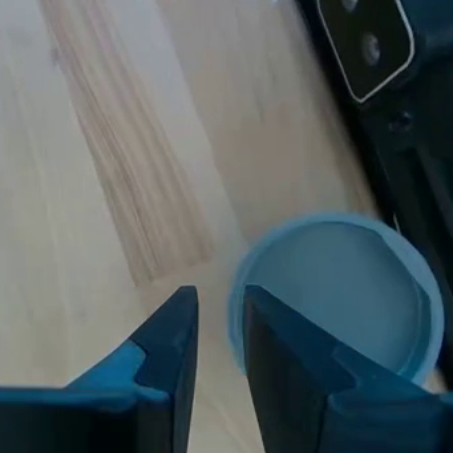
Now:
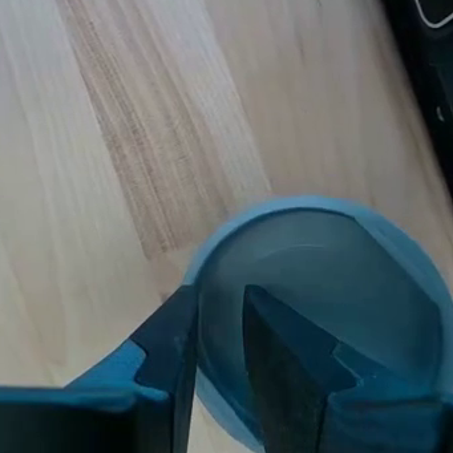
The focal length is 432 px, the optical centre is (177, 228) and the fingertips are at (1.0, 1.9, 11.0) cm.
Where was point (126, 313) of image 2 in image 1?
[117, 333]
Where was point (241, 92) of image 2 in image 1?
[213, 146]
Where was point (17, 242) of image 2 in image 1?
[25, 273]
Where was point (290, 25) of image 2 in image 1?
[252, 97]
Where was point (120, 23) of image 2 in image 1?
[115, 90]
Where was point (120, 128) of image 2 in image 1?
[114, 175]
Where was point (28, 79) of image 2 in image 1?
[38, 135]
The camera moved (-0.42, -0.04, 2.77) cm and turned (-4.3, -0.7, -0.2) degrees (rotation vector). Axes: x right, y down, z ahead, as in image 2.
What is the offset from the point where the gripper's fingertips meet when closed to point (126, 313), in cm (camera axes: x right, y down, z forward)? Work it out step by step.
Match in image 1: (117, 333)
Lens distortion: small
Without the rotation = (117, 333) rotated by (4.3, 0.7, 0.2) degrees = (123, 299)
Disparity in y = 299 - 313 = -14 px
Pixels from centre = 299 - 228 = 71 px
Depth = (focal length * move down - pixels from centre * move ahead) / disparity = (432 * (-0.04) - 71 * 2.77) / (-14) = (-17.28 - 196.67) / (-14) = -213.95 / (-14) = 15.3 cm
Right of the camera = (x - centre x) * depth / focal length = (126 - 177) * 15.3 / 432 = -1.8 cm
Down from the camera = (y - centre y) * depth / focal length = (313 - 228) * 15.3 / 432 = 3.0 cm
From the fingertips = (right, down, depth) - fingertips = (-1.8, 3.0, 15.3) - (1.0, 1.9, 11.0) = (-2.8, 1.1, 4.3) cm
Between the fingers? no
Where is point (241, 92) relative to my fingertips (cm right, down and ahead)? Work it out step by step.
Match in image 1: (213, 146)
Lens distortion: small
Without the rotation = (213, 146) rotated by (4.3, 0.7, 0.2) degrees = (219, 112)
Disparity in x = 219 - 241 = -22 px
Pixels from centre = 219 - 177 = 42 px
Depth = (focal length * move right - pixels from centre * move ahead) / disparity = (432 * (-0.42) - 42 * 2.77) / (-22) = (-181.44 - 116.34) / (-22) = -297.78 / (-22) = 13.5 cm
Right of the camera = (x - centre x) * depth / focal length = (241 - 177) * 13.5 / 432 = 2.0 cm
Down from the camera = (y - centre y) * depth / focal length = (92 - 228) * 13.5 / 432 = -4.2 cm
From the fingertips = (right, down, depth) - fingertips = (2.0, -4.2, 13.5) - (1.0, 1.9, 11.0) = (1.0, -6.1, 2.5) cm
Between the fingers? no
